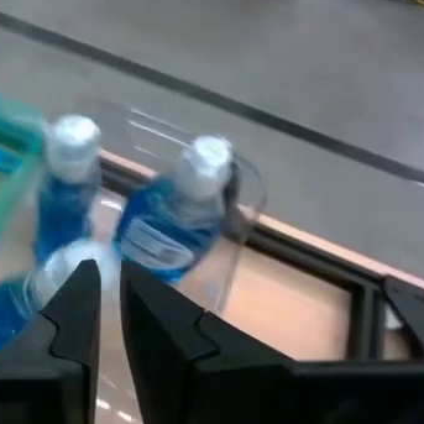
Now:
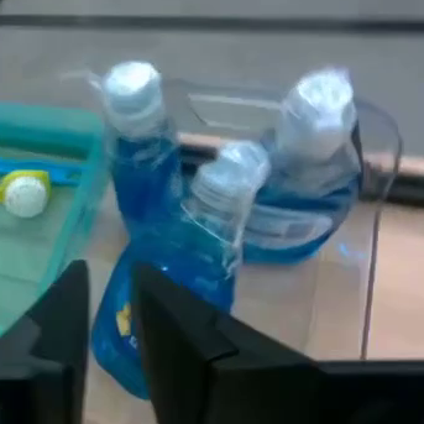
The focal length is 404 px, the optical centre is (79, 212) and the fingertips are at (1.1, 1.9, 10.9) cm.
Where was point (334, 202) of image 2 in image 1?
[197, 238]
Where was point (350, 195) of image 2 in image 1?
[211, 236]
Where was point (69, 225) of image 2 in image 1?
out of view
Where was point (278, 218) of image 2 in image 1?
[157, 240]
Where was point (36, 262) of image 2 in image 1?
out of view
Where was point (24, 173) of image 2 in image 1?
out of view
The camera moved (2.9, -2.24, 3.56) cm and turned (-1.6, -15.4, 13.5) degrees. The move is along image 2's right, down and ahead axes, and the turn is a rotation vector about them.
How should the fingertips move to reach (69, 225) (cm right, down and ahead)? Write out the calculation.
In image 1: out of view, so can't triangulate
Depth ≈ 33.4 cm
Right of the camera = (x − centre x) × depth ÷ focal length = (69 − 79) × 33.4 ÷ 404 = -0.8 cm
Down from the camera = (y − centre y) × depth ÷ focal length = (225 − 212) × 33.4 ÷ 404 = 1.1 cm
From the fingertips = (right, down, depth) − fingertips = (-0.8, 1.1, 33.4) − (1.1, 1.9, 10.9) = (-1.9, -0.8, 22.5) cm
Would the fingertips close on that exact spot? no
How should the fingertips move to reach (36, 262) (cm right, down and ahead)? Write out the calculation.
In image 1: out of view, so can't triangulate
Depth ≈ 35.6 cm
Right of the camera = (x − centre x) × depth ÷ focal length = (36 − 79) × 35.6 ÷ 404 = -3.8 cm
Down from the camera = (y − centre y) × depth ÷ focal length = (262 − 212) × 35.6 ÷ 404 = 4.4 cm
From the fingertips = (right, down, depth) − fingertips = (-3.8, 4.4, 35.6) − (1.1, 1.9, 10.9) = (-4.9, 2.5, 24.7) cm
Would the fingertips close on that exact spot? no
